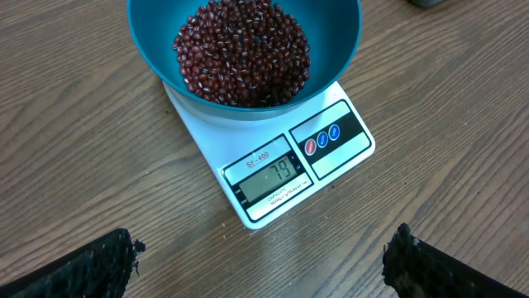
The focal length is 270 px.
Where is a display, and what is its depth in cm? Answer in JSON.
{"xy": [278, 173], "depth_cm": 24.7}
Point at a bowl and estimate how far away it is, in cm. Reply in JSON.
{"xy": [329, 17], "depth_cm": 22.9}
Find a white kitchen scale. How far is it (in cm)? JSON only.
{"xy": [278, 156], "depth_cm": 25.0}
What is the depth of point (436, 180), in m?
0.280
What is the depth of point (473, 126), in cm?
30.1
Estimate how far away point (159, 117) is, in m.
0.268
